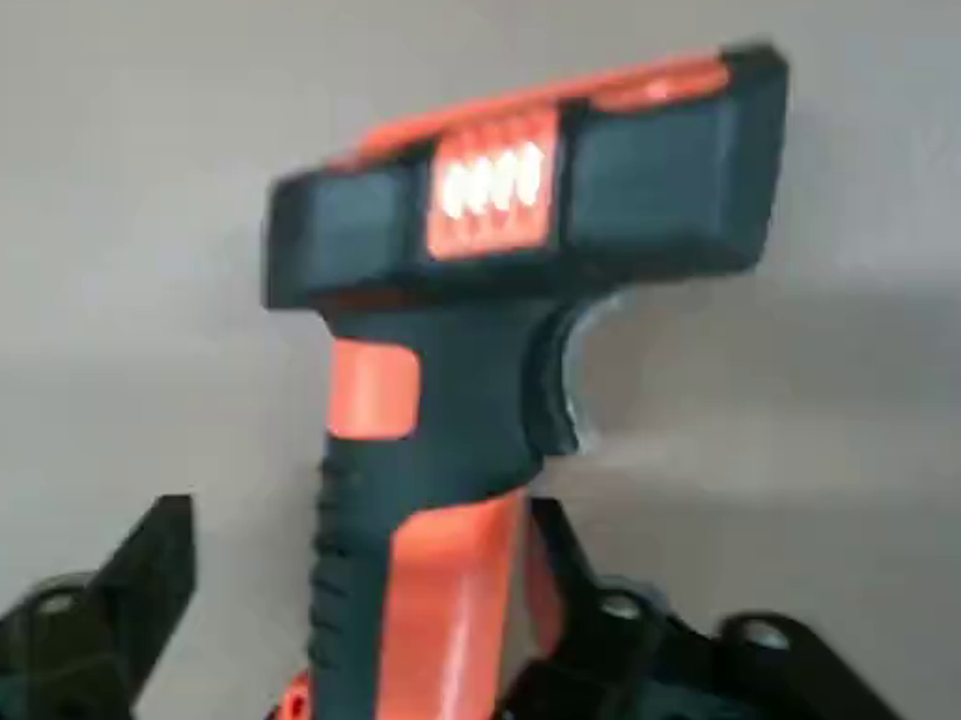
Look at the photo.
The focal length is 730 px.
Is the orange-black handheld scanner at pixel (519, 260) less than 100 millimetres from where the fingers end? -> yes
